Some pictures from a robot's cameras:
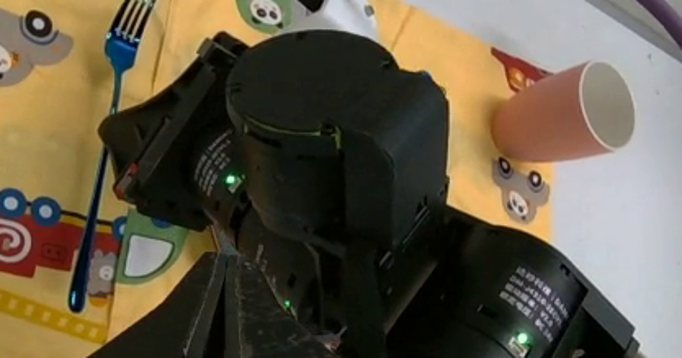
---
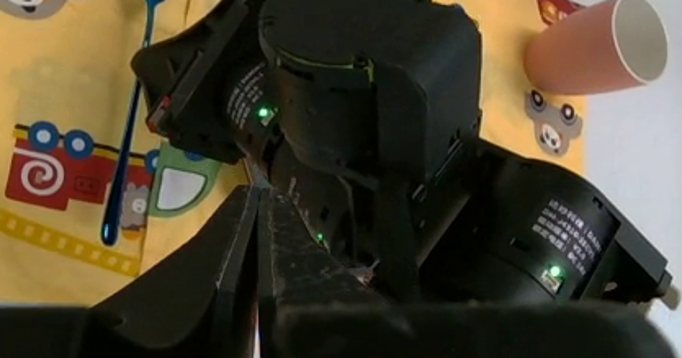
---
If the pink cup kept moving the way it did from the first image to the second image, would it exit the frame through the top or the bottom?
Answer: the top
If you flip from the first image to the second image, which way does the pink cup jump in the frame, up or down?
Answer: up
